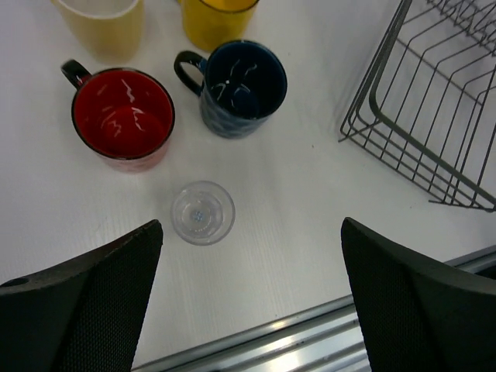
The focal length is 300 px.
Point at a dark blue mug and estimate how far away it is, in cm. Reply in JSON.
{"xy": [243, 88], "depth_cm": 38.5}
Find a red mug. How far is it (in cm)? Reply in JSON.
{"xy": [122, 108], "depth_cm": 33.7}
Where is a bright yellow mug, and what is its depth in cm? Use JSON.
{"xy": [212, 22], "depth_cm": 33.6}
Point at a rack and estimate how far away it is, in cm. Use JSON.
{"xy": [426, 123], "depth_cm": 46.9}
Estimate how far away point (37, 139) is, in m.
0.33
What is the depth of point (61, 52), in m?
0.35
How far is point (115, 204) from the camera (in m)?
0.34
